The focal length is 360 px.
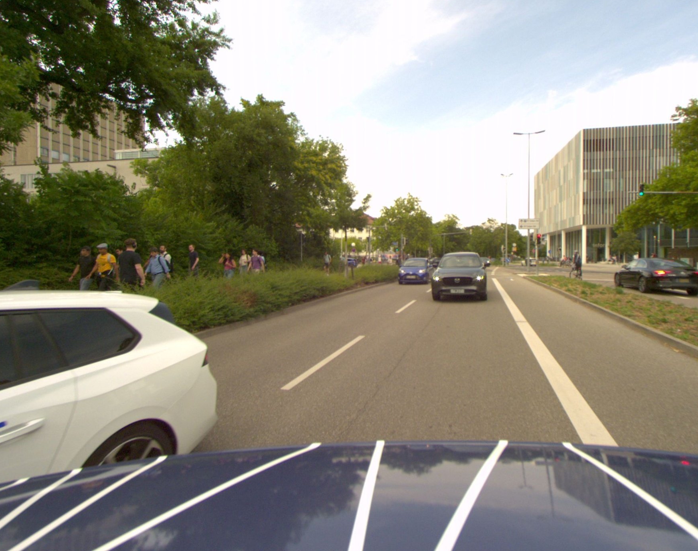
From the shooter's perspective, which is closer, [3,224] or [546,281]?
[3,224]

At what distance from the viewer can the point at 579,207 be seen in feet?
237

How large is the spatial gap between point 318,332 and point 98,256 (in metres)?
8.21

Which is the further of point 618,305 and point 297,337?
point 618,305

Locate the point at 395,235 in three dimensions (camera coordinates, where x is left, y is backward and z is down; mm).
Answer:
(-8315, -61123, -6844)

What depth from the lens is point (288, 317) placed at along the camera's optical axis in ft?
34.5

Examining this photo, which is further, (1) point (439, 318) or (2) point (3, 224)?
(2) point (3, 224)

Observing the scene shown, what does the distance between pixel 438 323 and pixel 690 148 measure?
1556 inches

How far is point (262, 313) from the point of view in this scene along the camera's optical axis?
933 centimetres

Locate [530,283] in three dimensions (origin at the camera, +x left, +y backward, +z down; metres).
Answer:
(-10.02, -18.98, 0.44)

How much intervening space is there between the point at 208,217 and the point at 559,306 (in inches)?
682

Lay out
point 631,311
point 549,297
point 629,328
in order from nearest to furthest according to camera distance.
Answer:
point 629,328, point 631,311, point 549,297

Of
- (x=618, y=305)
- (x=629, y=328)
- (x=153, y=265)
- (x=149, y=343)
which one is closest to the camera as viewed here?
(x=149, y=343)

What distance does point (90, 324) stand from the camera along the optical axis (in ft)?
7.92

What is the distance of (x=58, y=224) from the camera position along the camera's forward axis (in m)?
11.6

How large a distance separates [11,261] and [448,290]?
12.6 m

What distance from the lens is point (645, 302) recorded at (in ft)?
34.3

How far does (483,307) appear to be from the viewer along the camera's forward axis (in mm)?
11104

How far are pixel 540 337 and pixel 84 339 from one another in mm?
7157

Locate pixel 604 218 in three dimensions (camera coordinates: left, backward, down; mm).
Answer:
(-52550, -69240, -11582)

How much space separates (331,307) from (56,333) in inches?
404

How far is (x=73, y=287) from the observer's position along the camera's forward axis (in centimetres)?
1179

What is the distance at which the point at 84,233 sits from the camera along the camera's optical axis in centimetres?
1220
